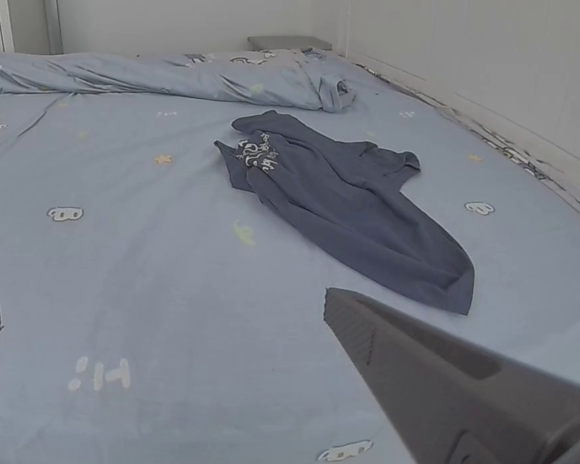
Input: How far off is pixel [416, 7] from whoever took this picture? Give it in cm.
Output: 97.6
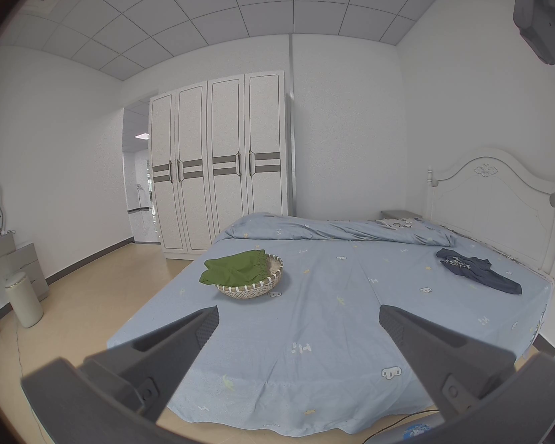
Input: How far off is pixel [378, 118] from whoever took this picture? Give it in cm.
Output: 178.9
